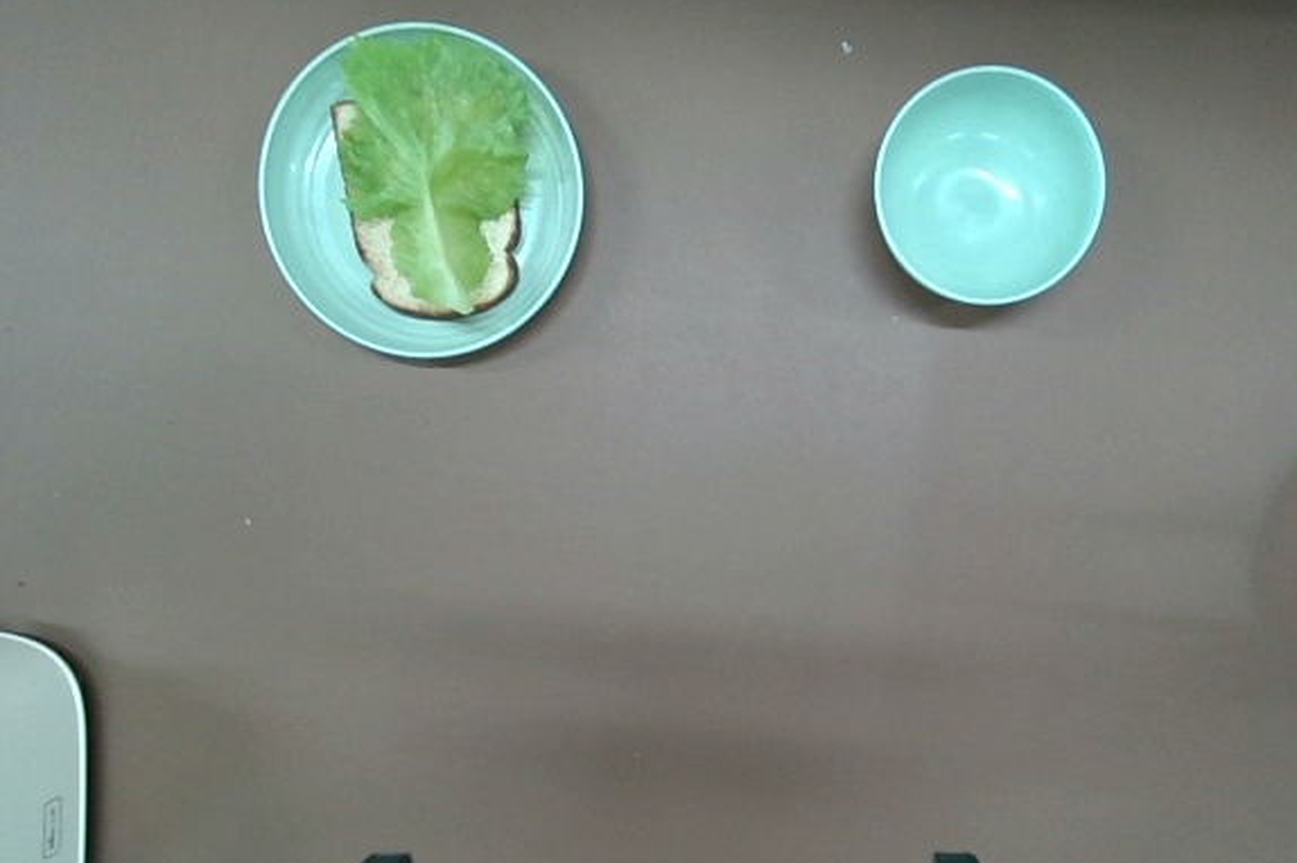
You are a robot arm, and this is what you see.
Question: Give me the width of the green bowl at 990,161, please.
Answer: about 13.5 centimeters

